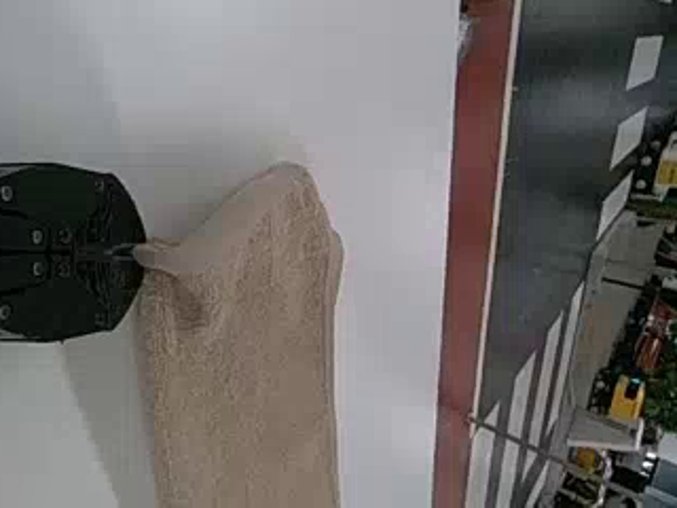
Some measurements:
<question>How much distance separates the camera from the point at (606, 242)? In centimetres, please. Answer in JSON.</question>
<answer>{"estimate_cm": 643.1}</answer>
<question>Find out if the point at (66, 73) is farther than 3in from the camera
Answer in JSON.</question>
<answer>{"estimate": true}</answer>
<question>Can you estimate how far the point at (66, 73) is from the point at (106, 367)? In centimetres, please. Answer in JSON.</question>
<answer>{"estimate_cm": 14.1}</answer>
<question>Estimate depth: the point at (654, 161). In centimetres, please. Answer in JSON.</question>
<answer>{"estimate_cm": 737.2}</answer>
